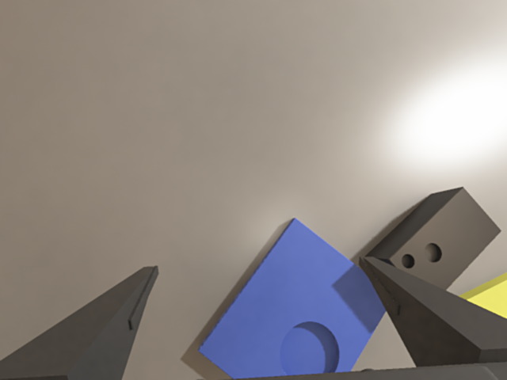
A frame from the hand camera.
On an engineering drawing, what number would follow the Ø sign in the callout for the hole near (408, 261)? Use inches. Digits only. 0.4
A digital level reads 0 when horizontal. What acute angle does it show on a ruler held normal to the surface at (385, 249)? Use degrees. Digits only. 0
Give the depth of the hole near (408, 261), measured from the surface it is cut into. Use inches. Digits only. 0.2
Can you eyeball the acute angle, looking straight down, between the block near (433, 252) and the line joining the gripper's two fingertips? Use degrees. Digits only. 37
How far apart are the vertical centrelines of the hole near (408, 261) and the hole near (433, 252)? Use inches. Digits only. 0.8
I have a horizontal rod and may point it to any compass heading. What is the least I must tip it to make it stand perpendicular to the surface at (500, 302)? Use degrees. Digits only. 90
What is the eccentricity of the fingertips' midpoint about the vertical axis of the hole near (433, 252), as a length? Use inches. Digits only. 5.4
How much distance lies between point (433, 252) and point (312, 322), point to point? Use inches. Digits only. 4.2
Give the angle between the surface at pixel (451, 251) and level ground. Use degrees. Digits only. 0
